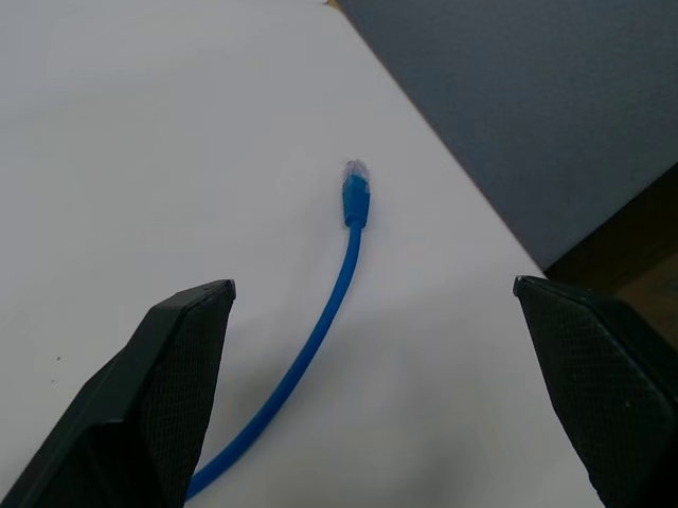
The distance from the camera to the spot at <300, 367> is 0.15 m.
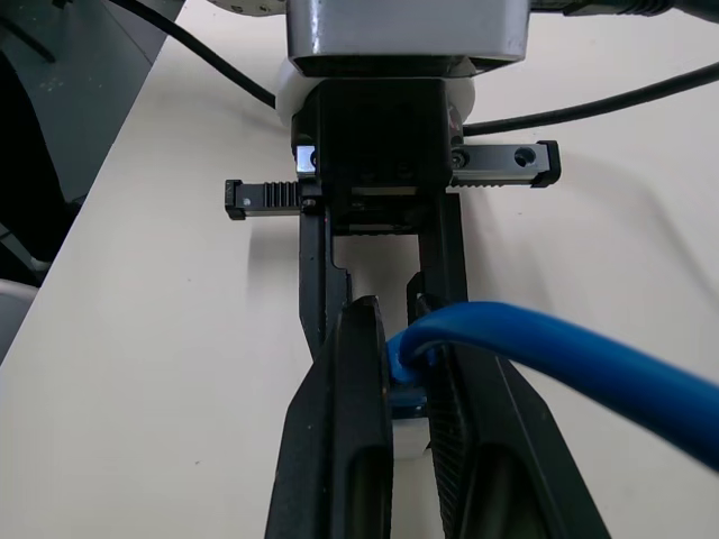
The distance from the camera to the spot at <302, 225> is 0.13 m.
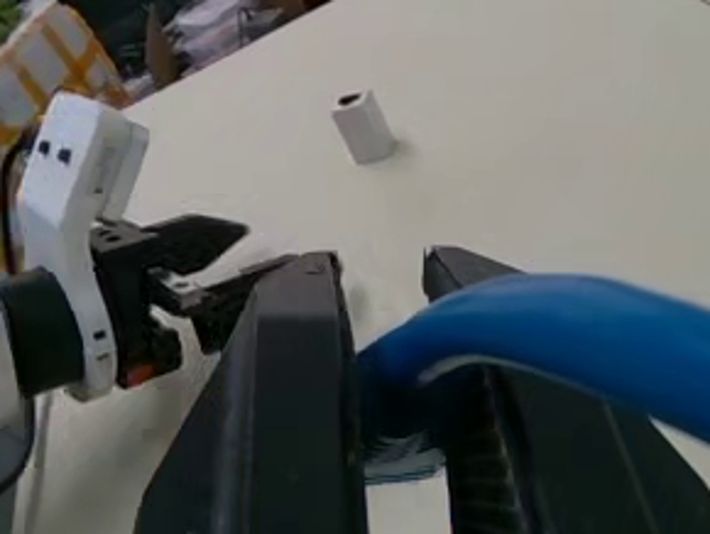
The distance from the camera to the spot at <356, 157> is 0.55 m.
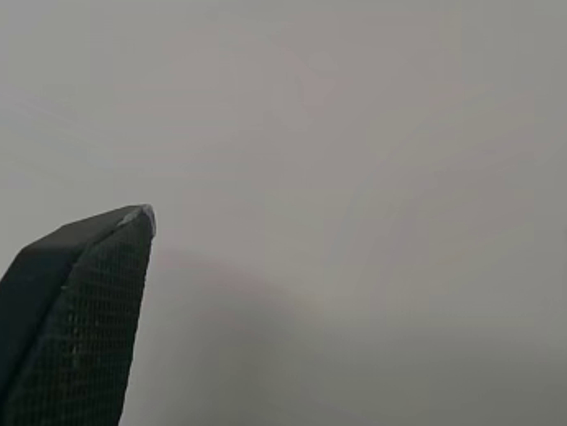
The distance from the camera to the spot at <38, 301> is 0.07 m.
